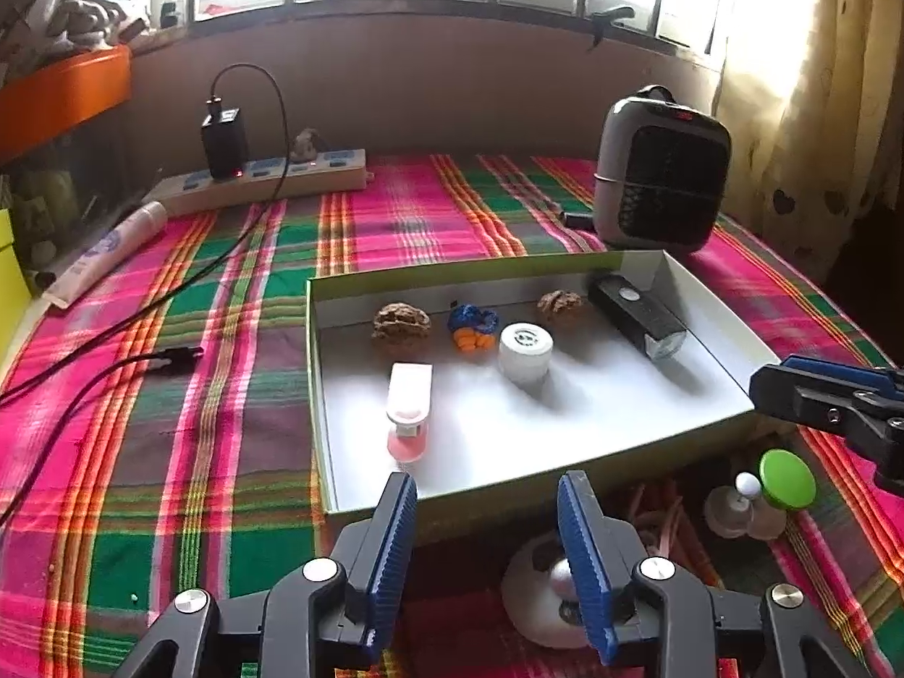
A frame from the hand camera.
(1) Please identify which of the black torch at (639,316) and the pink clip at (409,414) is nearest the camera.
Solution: pink clip
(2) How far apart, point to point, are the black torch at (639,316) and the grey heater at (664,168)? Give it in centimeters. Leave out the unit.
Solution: 15.3
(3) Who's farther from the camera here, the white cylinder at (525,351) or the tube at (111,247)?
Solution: tube
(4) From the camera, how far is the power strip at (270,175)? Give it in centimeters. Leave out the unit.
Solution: 38.6
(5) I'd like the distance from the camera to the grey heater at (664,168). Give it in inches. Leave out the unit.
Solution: 12.3
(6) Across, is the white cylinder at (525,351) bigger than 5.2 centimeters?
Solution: no
